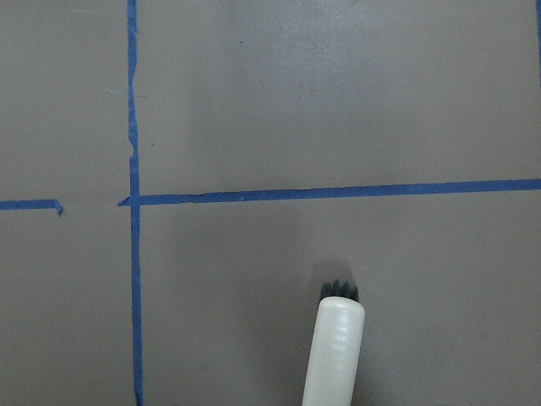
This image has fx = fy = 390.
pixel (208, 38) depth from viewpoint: 40.0 centimeters
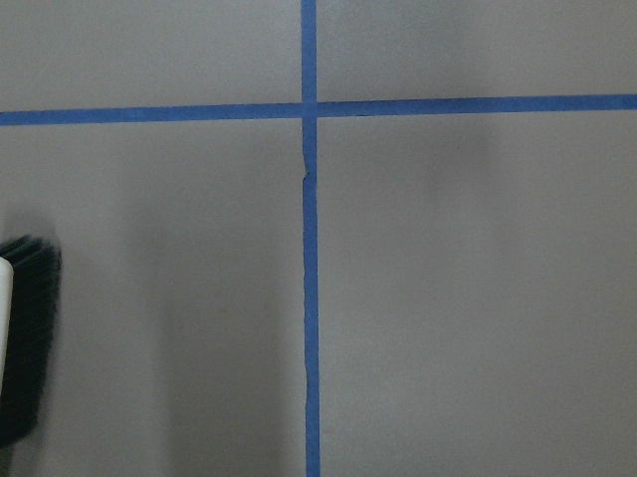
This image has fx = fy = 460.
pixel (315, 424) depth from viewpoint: 32.7 centimeters
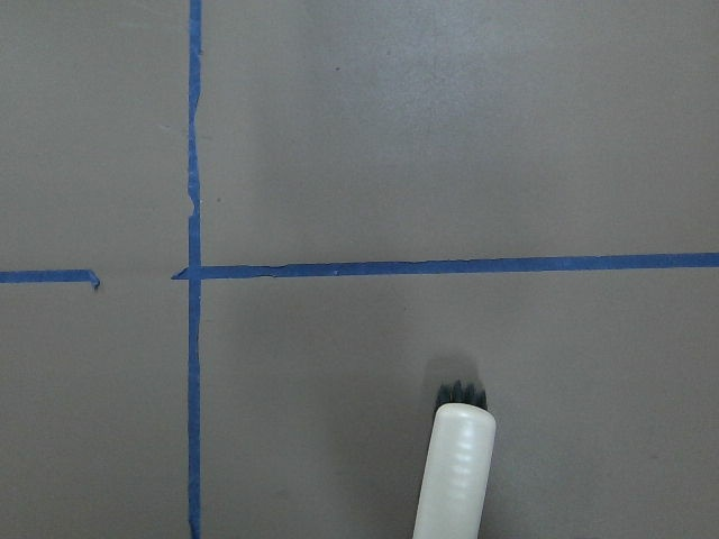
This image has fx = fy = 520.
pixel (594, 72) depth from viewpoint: 38.1 centimeters
